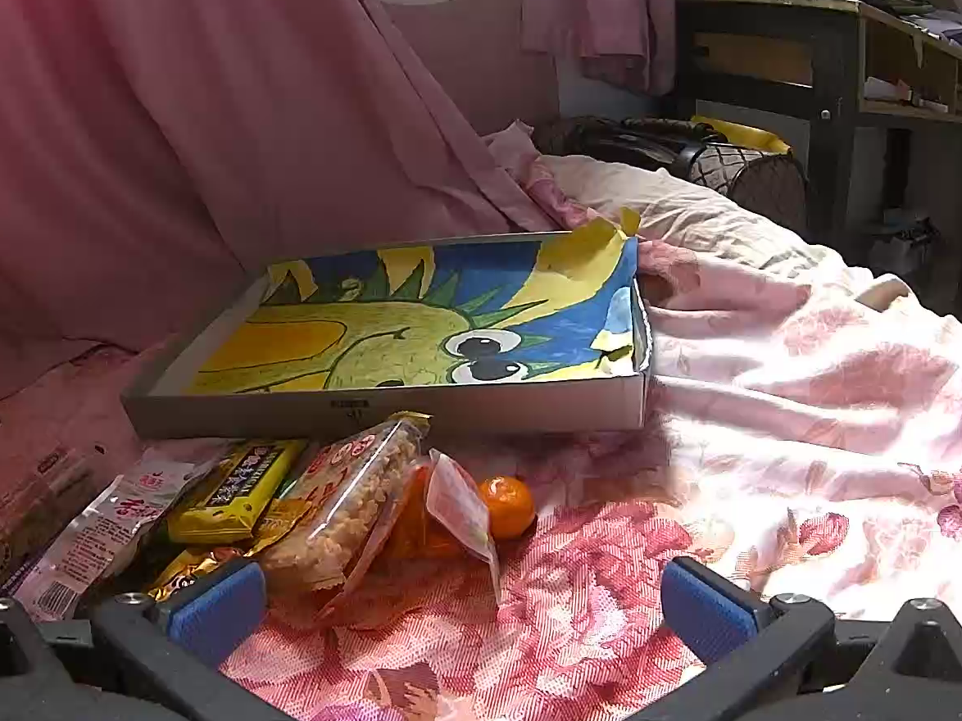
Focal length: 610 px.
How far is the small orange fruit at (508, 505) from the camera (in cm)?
31.0
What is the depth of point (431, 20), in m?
0.672
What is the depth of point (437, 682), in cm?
24.2
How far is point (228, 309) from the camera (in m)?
0.517
